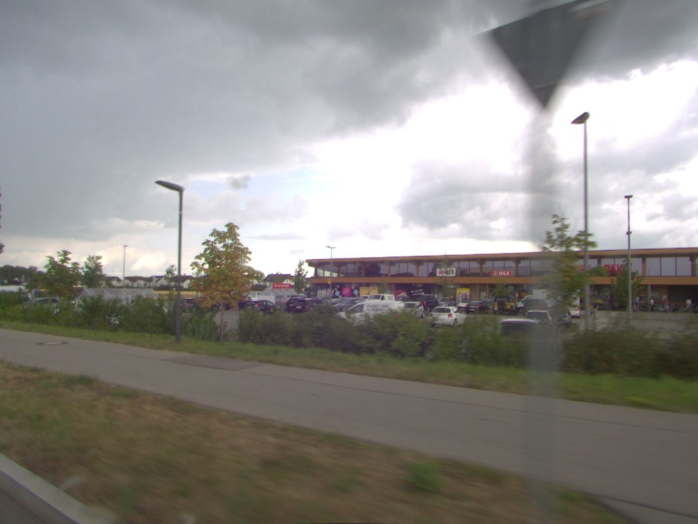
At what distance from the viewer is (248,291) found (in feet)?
61.2

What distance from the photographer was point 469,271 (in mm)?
74108

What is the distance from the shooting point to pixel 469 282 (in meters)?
65.3

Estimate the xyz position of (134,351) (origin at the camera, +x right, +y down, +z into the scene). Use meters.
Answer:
(-5.12, 2.06, 10.10)

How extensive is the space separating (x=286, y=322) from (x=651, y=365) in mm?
9711

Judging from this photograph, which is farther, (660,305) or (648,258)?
(648,258)

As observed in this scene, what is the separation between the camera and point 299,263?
4166 centimetres

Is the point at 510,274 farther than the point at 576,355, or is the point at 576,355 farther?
the point at 510,274

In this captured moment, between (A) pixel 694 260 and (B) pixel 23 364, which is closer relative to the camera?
(B) pixel 23 364

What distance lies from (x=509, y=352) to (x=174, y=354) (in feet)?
25.6

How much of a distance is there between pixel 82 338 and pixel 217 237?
7047 mm

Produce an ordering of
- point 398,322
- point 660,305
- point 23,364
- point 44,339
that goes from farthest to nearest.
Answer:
1. point 660,305
2. point 44,339
3. point 398,322
4. point 23,364

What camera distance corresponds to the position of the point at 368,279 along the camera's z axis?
74.6 metres

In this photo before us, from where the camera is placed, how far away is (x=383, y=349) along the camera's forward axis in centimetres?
1086

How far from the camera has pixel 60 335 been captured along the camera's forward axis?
44.4 ft

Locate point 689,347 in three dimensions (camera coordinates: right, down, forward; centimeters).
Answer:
(648, 158, 821)

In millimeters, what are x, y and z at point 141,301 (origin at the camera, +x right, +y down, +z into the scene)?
(-8701, 1609, 17819)

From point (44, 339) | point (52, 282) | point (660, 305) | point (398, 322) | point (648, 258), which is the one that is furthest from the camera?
point (648, 258)

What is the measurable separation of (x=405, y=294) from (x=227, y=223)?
56.2 metres

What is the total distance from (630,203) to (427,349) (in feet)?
72.7

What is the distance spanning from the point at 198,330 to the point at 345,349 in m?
5.81

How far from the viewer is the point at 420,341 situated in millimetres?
11121

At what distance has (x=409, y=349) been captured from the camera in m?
10.4
